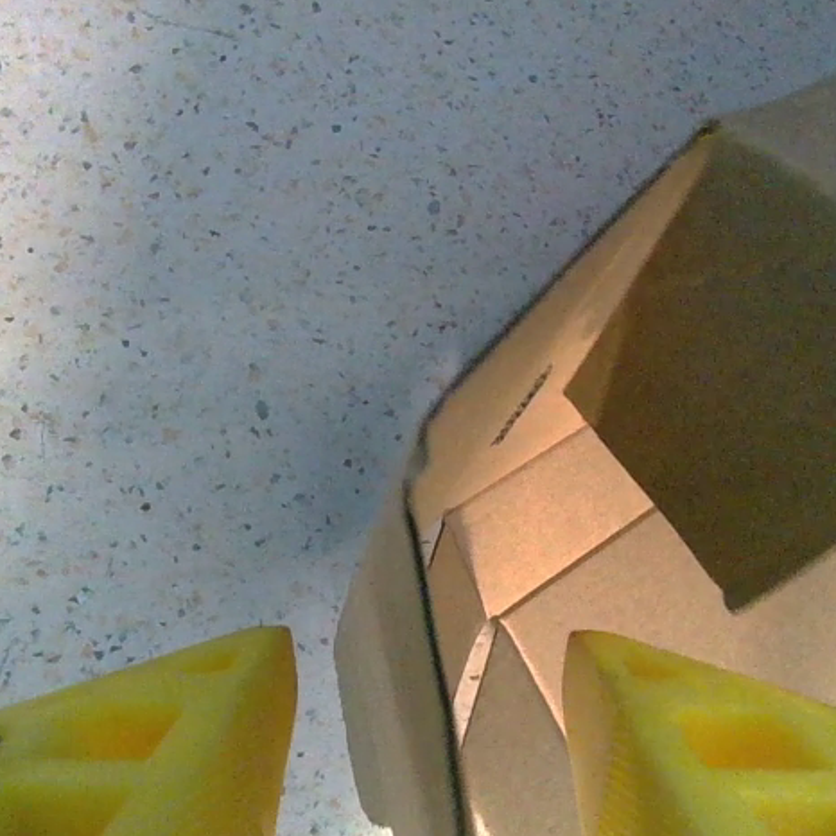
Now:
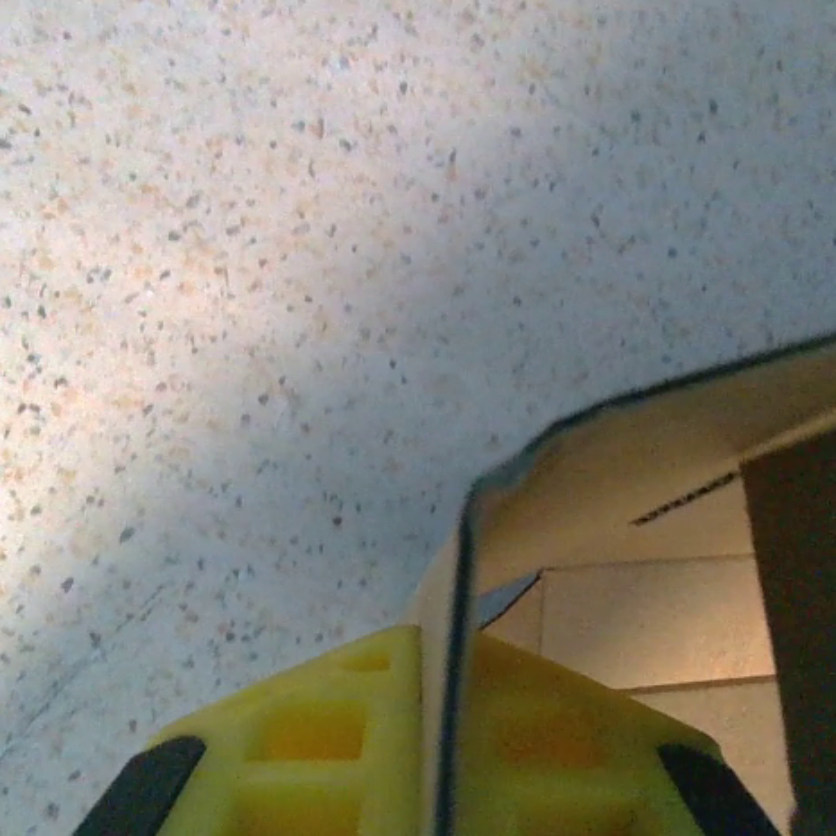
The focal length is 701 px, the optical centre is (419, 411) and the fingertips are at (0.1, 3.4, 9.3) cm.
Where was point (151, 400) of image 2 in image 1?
out of view
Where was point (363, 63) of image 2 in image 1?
out of view
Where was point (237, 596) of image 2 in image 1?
[87, 618]
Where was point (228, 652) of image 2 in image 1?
[104, 668]
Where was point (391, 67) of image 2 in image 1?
out of view
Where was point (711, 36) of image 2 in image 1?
out of view
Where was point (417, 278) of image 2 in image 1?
[108, 252]
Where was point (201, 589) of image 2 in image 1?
[48, 630]
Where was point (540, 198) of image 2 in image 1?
[191, 125]
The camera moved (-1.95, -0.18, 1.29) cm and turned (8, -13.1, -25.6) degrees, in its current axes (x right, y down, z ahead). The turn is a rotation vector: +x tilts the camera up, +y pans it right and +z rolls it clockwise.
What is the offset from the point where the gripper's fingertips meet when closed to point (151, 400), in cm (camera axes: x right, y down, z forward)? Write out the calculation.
In image 1: out of view, so can't triangulate
Estimated depth ≈ 18.6 cm
Right of the camera = (x − centre x) × depth / focal length = (151 − 419) × 18.6 / 701 = -7.1 cm
Down from the camera = (y − centre y) × depth / focal length = (400 − 411) × 18.6 / 701 = -0.3 cm
From the fingertips = (right, down, depth) − fingertips = (-7.1, -0.3, 18.6) − (0.1, 3.4, 9.3) = (-7.2, -3.7, 9.3) cm
Would closing now pinch that exact spot? no
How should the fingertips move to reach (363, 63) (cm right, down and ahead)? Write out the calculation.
In image 1: out of view, so can't triangulate
Estimated depth ≈ 20.8 cm
Right of the camera = (x − centre x) × depth / focal length = (363 − 419) × 20.8 / 701 = -1.7 cm
Down from the camera = (y − centre y) × depth / focal length = (63 − 411) × 20.8 / 701 = -10.3 cm
From the fingertips = (right, down, depth) − fingertips = (-1.7, -10.3, 20.8) − (0.1, 3.4, 9.3) = (-1.8, -13.7, 11.5) cm
Would closing now pinch that exact spot? no
